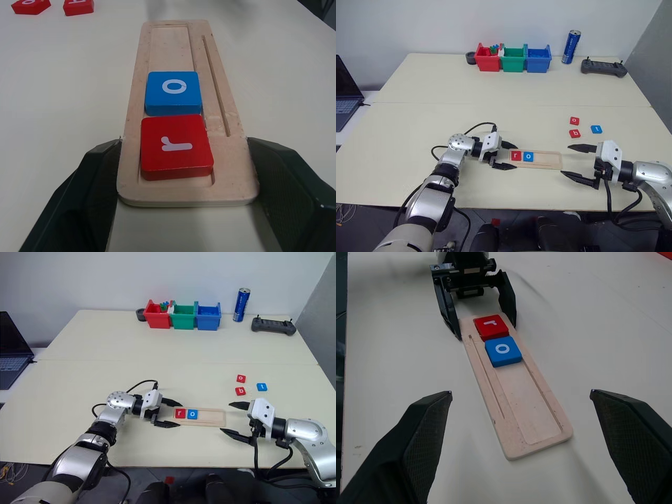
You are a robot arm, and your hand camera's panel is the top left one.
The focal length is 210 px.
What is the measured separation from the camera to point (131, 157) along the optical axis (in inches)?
3.71

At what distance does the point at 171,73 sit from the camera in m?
0.13

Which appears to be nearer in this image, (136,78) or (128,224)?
(128,224)

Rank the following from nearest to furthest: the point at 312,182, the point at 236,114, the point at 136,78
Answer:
the point at 312,182, the point at 236,114, the point at 136,78

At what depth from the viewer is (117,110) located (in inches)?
4.87

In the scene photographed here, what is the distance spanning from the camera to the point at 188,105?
0.11 meters

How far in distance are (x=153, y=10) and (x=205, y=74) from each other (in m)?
0.13

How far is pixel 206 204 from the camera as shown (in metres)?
0.08

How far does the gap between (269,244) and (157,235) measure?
41 millimetres

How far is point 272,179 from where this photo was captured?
3.12 inches

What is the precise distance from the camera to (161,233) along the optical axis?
0.08 metres

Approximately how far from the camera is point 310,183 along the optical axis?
64mm

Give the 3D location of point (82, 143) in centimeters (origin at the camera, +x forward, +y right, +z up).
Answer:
(10.9, -4.5, -0.9)

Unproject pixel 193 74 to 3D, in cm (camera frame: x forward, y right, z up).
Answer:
(12.7, 1.6, 3.2)

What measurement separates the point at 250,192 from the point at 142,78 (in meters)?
0.09

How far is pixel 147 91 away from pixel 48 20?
7.02 inches

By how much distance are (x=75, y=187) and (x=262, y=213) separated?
0.231ft

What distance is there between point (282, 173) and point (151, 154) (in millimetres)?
50

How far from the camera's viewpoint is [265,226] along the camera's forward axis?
7.9cm

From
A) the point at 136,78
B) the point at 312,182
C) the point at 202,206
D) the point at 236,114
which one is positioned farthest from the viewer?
the point at 136,78

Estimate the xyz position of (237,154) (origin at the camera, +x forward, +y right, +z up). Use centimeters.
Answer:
(9.5, 3.2, -1.3)

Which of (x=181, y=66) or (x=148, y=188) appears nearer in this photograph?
(x=148, y=188)

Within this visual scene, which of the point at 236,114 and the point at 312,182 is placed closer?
the point at 312,182
